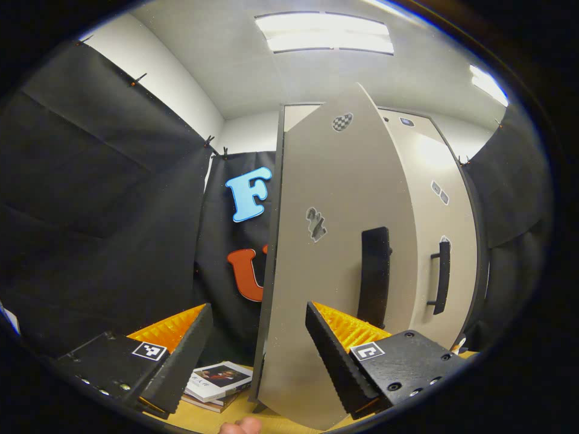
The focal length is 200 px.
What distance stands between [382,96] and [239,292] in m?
2.284

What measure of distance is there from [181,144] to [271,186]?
0.554 meters

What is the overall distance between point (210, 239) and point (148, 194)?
45.2cm

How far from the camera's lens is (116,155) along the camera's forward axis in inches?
17.57

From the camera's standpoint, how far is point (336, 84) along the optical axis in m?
1.440

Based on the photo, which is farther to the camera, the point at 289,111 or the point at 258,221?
the point at 258,221

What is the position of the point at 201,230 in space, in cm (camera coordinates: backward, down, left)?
(-99.2, 8.6, 49.0)

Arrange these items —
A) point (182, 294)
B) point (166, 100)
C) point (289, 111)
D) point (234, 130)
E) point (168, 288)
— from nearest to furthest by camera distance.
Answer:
point (289, 111) < point (168, 288) < point (182, 294) < point (166, 100) < point (234, 130)

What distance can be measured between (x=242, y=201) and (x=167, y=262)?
0.545m

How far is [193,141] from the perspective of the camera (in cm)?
90.1

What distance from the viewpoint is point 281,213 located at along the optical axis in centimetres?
40.4

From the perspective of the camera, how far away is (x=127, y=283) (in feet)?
1.608

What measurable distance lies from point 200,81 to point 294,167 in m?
1.771

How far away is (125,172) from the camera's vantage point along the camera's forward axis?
502 millimetres

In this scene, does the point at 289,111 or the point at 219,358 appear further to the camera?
the point at 219,358

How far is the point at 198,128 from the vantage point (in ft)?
4.593

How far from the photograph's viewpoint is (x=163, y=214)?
2.372 ft

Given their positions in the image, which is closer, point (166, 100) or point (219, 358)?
point (219, 358)

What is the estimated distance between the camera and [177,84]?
0.992 metres

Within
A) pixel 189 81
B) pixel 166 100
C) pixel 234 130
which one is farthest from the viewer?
pixel 234 130

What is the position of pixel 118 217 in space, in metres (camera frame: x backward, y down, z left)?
(-0.487, -0.002, 0.602)

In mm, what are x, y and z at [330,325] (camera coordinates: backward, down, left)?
(-107, 80, -30)

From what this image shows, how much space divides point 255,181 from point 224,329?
99.0 centimetres
